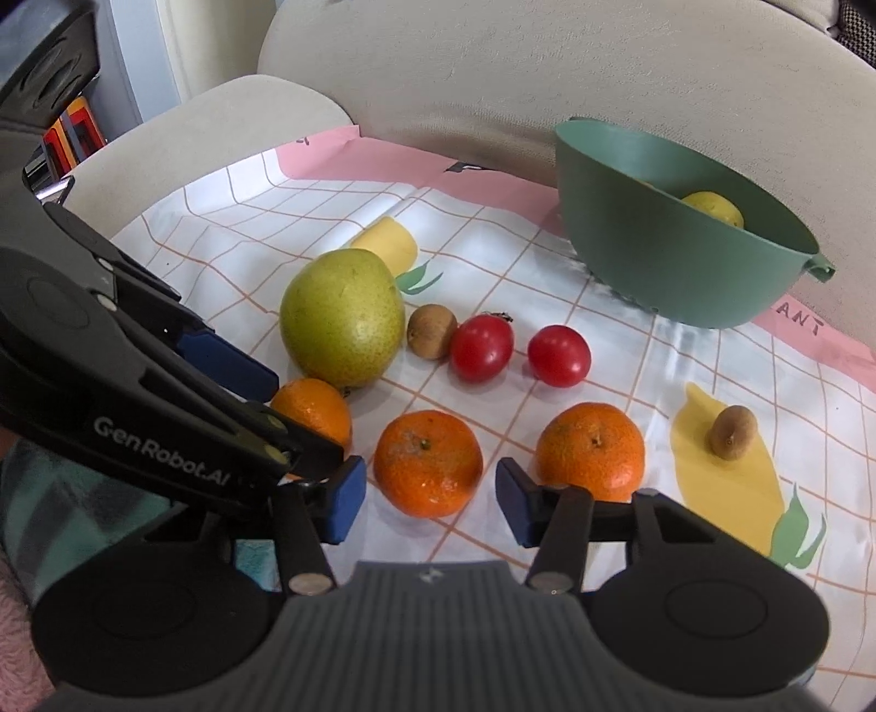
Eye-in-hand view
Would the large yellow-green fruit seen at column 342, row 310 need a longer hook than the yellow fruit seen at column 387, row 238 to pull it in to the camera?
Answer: no
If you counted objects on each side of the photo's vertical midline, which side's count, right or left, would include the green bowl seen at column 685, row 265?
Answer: right
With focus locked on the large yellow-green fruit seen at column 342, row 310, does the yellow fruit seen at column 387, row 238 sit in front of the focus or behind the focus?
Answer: behind the focus
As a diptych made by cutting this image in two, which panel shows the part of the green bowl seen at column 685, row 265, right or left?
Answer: right
